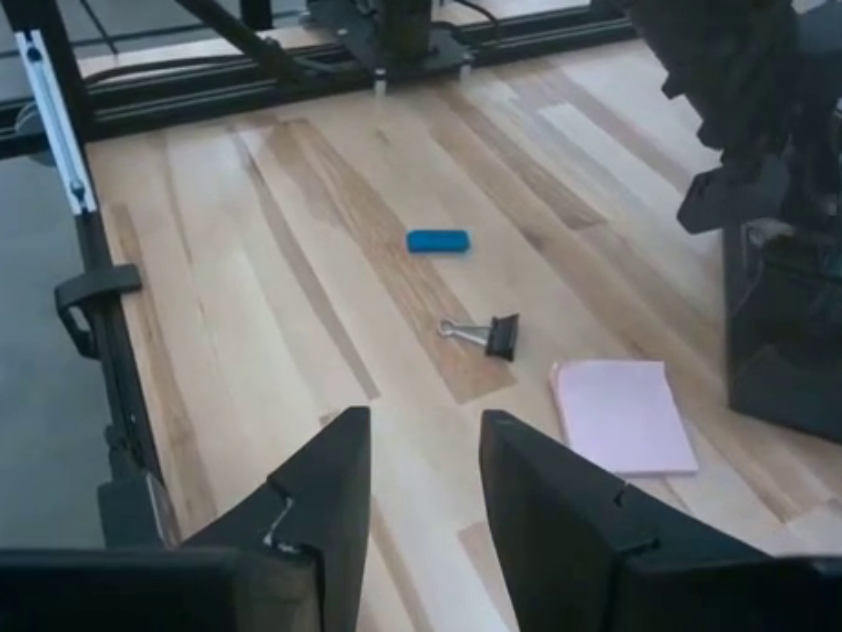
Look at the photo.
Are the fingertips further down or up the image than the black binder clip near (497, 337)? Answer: down
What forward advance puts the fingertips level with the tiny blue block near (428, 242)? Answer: 38.1 cm
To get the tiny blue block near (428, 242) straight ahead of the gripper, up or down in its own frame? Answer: down
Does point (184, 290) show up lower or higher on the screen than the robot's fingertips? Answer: higher
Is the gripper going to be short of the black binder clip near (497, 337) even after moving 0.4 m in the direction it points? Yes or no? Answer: no
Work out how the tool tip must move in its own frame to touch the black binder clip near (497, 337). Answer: right: 7.8 cm; down: 9.5 cm; forward: 29.4 cm
